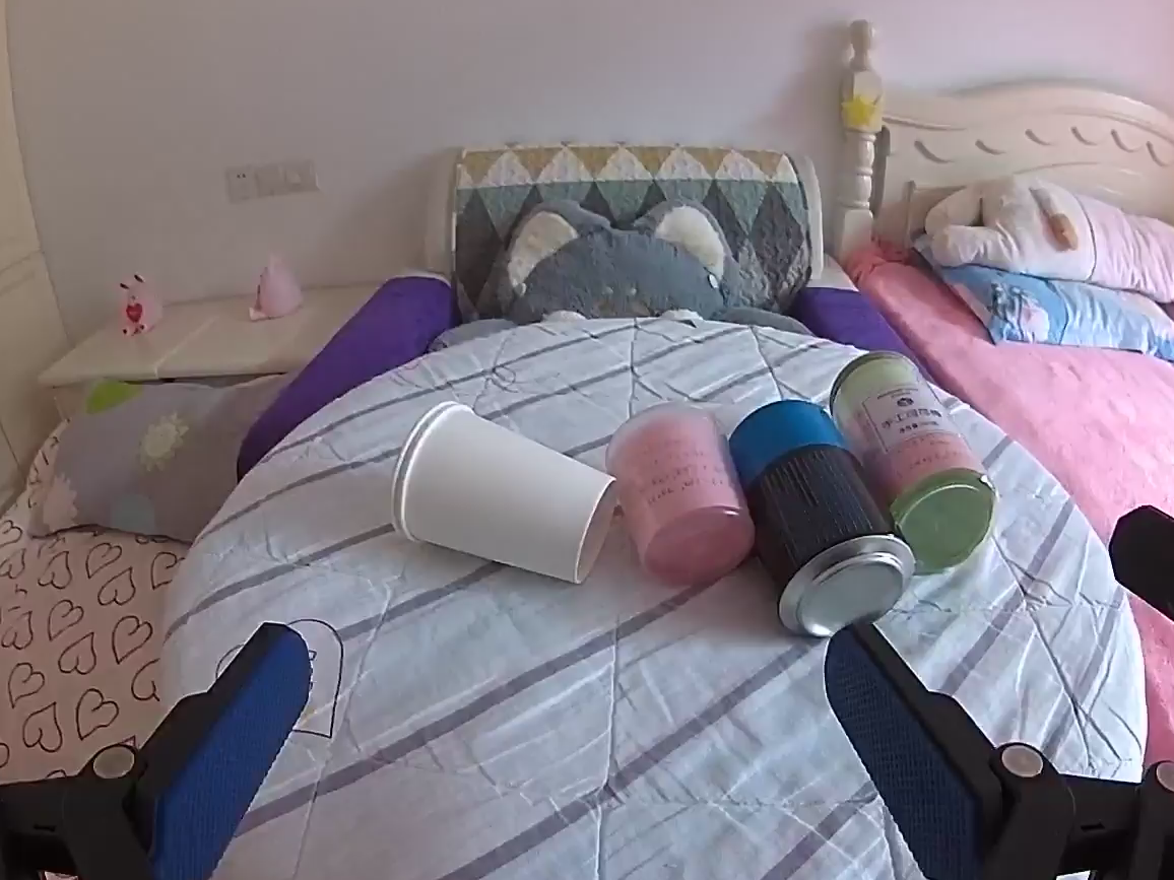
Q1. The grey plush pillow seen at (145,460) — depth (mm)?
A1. 953 mm

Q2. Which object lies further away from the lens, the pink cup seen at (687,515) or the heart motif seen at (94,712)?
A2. the heart motif

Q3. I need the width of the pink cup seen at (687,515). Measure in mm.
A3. 55 mm

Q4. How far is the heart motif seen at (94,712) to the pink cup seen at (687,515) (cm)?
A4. 89.1 cm

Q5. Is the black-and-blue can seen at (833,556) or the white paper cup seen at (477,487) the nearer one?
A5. the black-and-blue can

